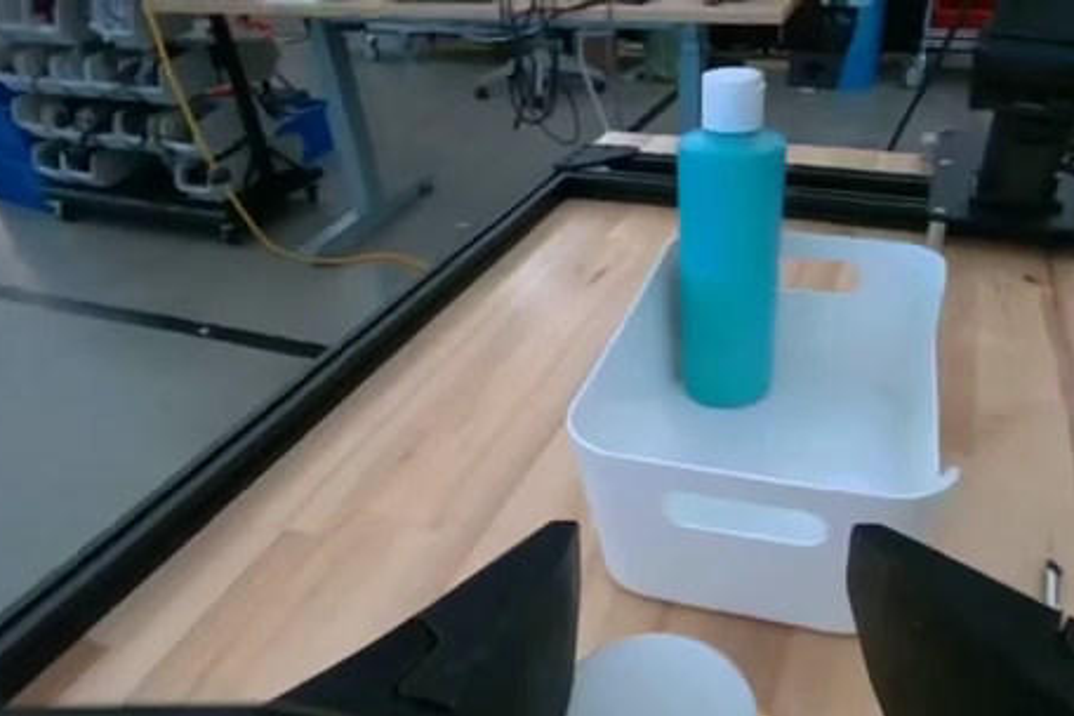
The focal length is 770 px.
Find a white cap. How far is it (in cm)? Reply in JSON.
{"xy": [733, 85], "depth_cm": 32.6}
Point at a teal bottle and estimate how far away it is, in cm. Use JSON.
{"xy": [728, 151], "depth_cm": 33.0}
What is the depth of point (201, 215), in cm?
263.3
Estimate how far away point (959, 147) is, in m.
0.662
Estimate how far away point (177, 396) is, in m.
1.942
